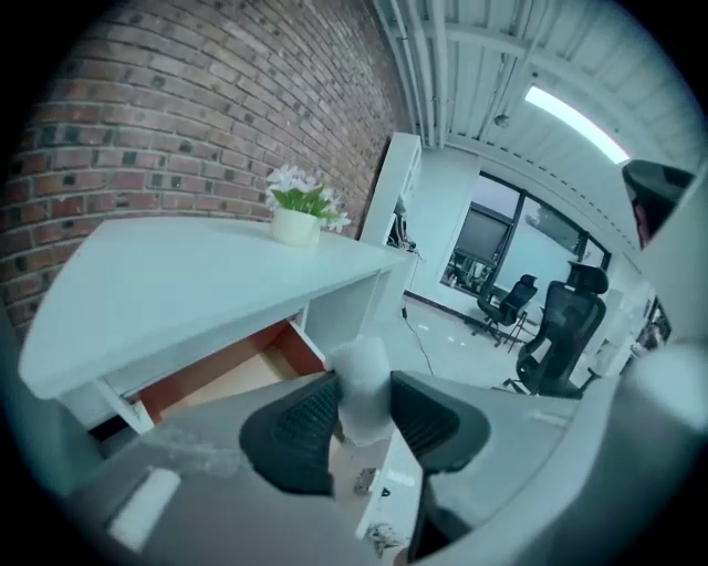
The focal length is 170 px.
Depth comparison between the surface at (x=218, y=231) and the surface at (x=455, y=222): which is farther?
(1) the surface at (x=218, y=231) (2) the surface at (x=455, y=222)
(2)
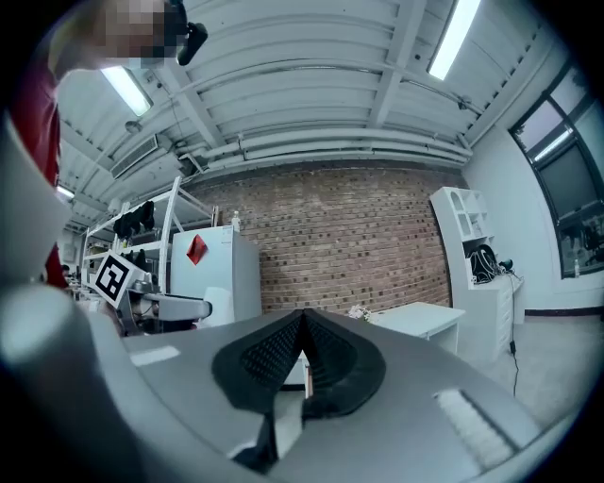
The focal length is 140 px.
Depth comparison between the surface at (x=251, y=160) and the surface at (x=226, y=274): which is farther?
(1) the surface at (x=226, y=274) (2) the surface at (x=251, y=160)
(2)
